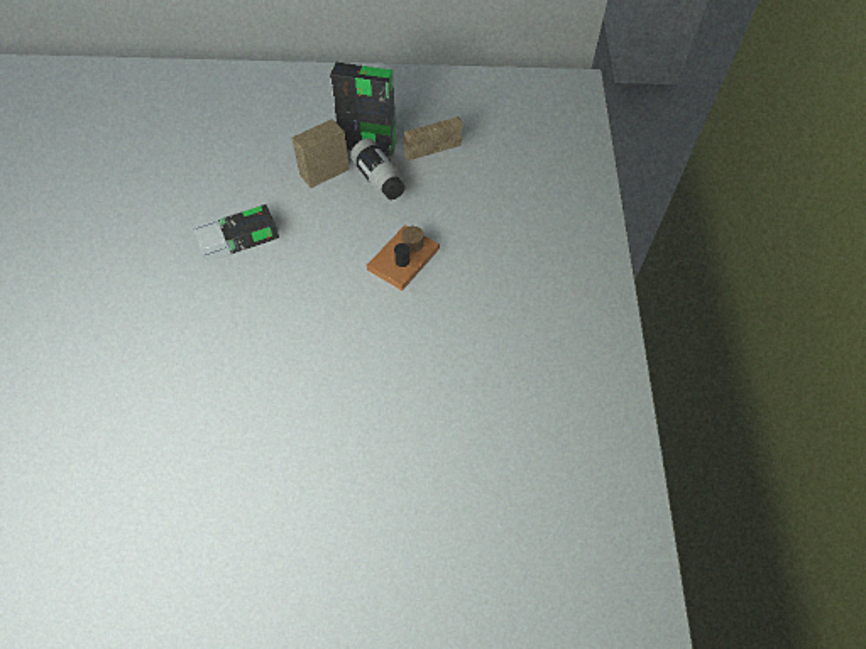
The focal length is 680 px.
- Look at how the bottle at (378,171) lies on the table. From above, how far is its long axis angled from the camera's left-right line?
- 58 deg.
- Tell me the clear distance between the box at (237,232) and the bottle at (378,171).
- 14.0 centimetres.
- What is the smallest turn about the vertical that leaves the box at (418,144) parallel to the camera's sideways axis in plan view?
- 23 deg.
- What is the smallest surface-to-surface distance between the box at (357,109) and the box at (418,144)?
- 1.7 centimetres.
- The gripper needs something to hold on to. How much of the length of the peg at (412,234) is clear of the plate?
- 1.9 centimetres.
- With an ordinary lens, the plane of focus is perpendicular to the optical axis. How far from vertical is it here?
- 58 deg.
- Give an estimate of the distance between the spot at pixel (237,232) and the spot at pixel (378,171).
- 20.4 centimetres.
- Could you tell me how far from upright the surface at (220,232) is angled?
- 89 deg.
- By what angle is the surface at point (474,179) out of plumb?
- 90 deg.
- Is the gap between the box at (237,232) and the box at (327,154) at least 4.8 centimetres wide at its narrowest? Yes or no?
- Yes.
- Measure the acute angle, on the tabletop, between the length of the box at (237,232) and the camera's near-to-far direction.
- 64 deg.
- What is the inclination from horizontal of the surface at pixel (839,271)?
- 90 deg.
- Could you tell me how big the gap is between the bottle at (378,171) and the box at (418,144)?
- 3.3 centimetres.
